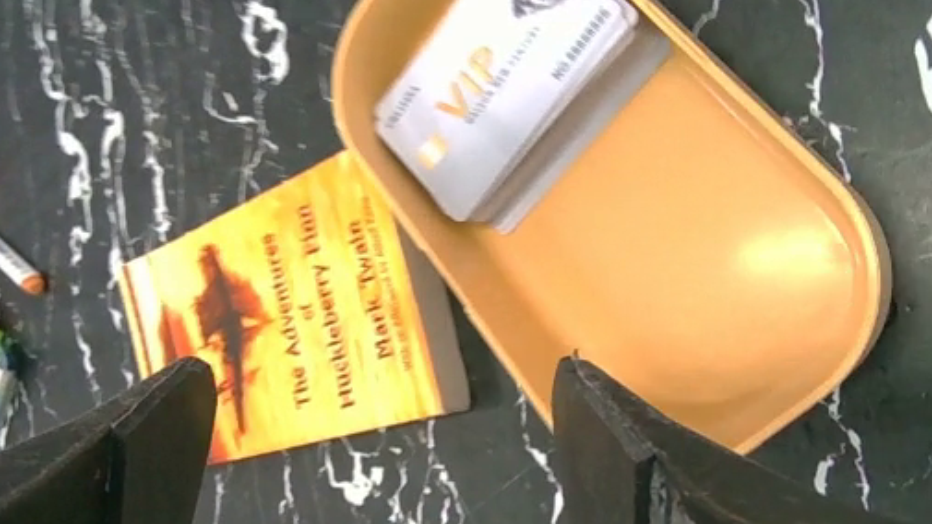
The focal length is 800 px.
Q: lateral offset of the white VIP credit card @ (536, 24) from the end effector's fingertips. Give it in centimeters. Reply in plain English. With respect to the gripper tips, the lateral displacement of the white VIP credit card @ (536, 24) is 4.6 centimeters to the right.
What is the depth value of the white VIP credit card @ (536, 24), in centimeters? Reply in plain English. The white VIP credit card @ (536, 24) has a depth from the camera of 25.2 centimeters.
